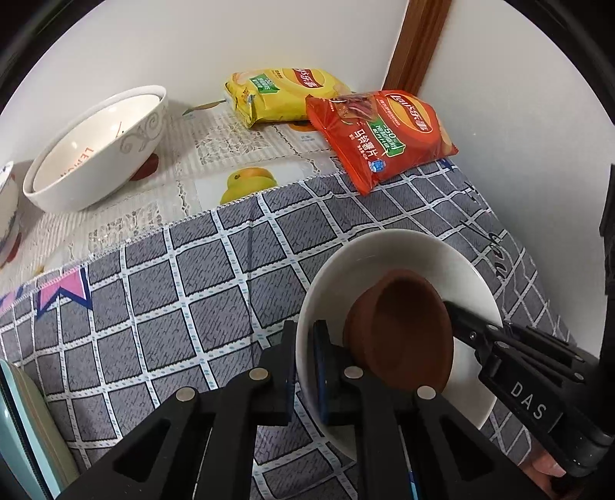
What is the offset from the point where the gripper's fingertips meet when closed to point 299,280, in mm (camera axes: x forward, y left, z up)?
(30, 2, 26)

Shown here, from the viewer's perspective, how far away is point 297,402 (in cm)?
12.4

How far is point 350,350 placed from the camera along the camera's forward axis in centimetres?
9.3

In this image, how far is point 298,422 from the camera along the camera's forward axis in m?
0.119

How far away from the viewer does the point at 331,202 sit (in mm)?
192

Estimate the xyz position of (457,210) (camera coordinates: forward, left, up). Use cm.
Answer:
(22.5, -17.8, 6.6)

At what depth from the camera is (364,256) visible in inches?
4.80

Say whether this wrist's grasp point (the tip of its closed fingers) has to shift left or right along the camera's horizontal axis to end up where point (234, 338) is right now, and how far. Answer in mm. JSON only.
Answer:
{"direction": "left", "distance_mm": 42}

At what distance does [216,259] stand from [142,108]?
237 mm

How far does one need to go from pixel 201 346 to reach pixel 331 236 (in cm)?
12.1

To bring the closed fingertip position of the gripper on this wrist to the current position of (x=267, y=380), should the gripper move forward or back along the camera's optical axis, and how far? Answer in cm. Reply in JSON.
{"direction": "back", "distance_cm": 5.8}

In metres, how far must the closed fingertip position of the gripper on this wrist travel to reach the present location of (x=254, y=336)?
0.032

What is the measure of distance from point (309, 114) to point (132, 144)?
0.173 meters

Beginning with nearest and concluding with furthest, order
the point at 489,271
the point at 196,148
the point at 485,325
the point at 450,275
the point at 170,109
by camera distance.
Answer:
the point at 485,325 → the point at 450,275 → the point at 489,271 → the point at 196,148 → the point at 170,109

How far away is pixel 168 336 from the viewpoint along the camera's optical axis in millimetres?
130

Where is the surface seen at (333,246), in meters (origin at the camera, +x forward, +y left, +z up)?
(0.176, -0.022, 0.016)

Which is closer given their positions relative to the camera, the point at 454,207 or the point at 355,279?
the point at 355,279

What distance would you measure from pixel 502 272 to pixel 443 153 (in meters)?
0.164

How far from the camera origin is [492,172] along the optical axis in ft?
1.006

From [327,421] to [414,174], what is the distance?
10.67 inches

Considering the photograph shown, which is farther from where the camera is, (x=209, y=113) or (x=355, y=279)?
(x=209, y=113)

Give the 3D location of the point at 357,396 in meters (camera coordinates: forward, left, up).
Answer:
(0.069, -0.018, -0.043)

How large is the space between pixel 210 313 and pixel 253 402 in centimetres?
8.8

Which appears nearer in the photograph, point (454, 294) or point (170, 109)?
point (454, 294)

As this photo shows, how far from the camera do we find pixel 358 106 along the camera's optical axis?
0.184 m

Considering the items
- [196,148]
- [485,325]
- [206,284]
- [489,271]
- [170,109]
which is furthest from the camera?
[170,109]

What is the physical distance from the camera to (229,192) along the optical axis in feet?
0.604
